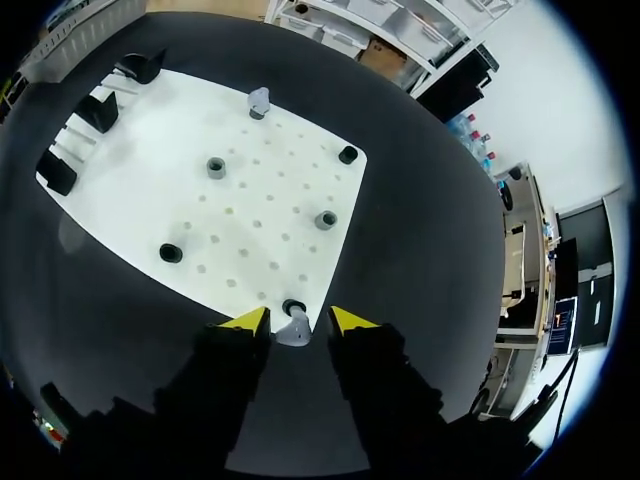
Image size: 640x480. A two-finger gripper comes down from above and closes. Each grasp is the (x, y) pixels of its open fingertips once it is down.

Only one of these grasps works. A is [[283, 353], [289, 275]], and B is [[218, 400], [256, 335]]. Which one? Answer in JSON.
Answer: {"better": "A", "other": "misses"}

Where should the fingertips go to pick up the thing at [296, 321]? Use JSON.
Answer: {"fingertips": [[264, 300], [310, 335]]}

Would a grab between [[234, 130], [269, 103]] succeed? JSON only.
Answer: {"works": true}

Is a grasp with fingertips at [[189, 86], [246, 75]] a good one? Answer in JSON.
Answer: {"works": false, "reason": "misses"}

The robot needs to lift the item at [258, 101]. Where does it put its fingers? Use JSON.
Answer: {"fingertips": [[229, 115], [278, 123]]}

